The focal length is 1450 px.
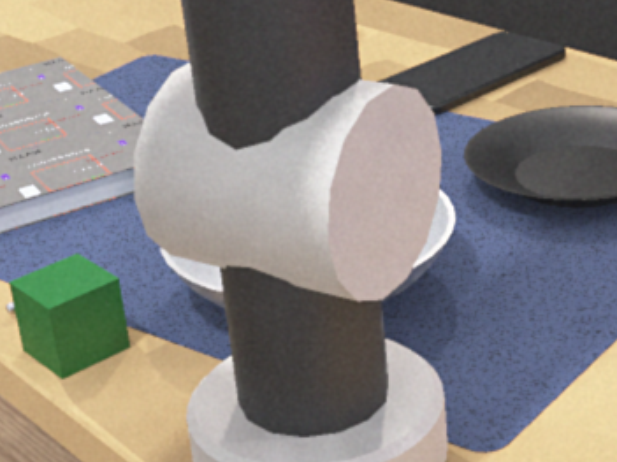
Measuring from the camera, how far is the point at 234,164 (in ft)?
1.83

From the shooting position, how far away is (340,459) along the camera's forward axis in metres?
0.60

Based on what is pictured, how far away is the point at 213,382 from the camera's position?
0.66 m

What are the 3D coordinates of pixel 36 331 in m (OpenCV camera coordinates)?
(-0.141, 0.052, 0.747)

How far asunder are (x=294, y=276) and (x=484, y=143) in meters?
0.37

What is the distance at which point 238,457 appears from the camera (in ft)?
1.99

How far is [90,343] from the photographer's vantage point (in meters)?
0.75

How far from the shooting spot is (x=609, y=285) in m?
0.77

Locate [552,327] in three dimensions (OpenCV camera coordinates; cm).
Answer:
(12.4, 4.9, 74.2)

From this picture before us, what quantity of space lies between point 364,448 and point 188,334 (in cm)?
19.0

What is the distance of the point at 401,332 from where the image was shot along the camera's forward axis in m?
0.75

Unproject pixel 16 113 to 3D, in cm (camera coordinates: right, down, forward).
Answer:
(-21.0, -8.5, 103.6)

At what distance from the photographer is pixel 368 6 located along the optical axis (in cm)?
123.6

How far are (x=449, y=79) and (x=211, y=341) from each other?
0.36 metres

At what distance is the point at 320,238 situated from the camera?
0.54 meters
